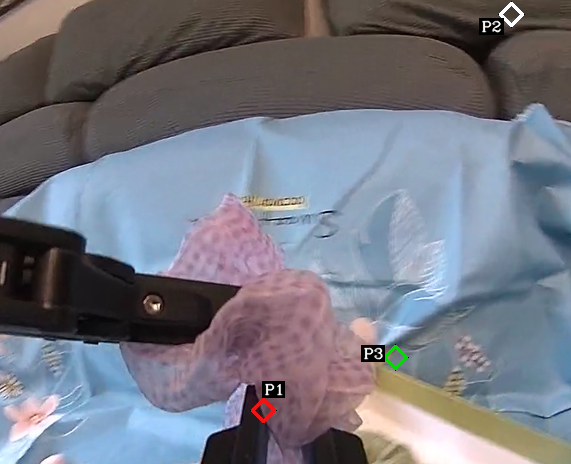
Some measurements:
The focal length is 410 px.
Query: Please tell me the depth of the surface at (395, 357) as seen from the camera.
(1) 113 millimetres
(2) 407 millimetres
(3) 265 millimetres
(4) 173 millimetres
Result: 2
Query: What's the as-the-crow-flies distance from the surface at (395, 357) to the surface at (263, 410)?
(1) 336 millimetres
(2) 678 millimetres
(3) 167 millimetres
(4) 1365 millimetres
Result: 1
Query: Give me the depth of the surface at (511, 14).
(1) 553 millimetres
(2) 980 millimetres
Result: 1
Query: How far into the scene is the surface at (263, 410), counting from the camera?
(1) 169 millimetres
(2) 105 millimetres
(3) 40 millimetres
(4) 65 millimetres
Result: 2
